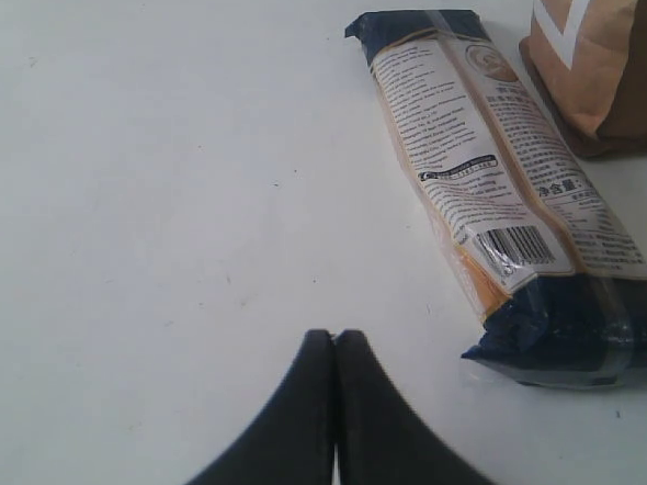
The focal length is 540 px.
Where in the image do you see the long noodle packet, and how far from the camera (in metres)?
(494,193), 0.254 metres

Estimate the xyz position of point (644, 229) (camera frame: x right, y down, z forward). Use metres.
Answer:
(0.153, -0.006, 0.260)

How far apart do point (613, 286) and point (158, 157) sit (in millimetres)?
262

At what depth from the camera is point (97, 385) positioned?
0.255 meters

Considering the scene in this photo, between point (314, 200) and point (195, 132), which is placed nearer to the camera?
point (314, 200)

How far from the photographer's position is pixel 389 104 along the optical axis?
31.2 cm

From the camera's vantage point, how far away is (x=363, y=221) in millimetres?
292

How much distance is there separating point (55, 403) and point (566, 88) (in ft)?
0.973

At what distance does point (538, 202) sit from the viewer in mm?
247

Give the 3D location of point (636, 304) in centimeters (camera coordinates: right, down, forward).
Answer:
(12.1, 2.4, 21.1)

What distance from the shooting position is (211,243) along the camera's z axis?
29.5 centimetres

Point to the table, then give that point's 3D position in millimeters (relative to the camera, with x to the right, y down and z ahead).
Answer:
(142, 205), at (-106, -22, 318)

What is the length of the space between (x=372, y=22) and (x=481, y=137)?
12.8 centimetres

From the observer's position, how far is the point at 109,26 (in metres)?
0.437

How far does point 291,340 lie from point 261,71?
0.209 meters

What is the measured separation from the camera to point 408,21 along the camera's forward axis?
344 mm

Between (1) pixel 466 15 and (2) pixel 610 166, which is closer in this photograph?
(2) pixel 610 166

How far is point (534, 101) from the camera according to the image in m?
0.299
